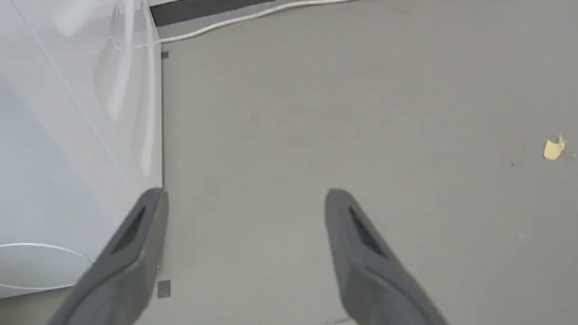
the spot at pixel (301, 187) depth estimate (metres): 0.523
depth reading for the spot at pixel (108, 88) (metres): 0.385
depth reading for the yellow scrap near (553, 148) (metres): 0.540
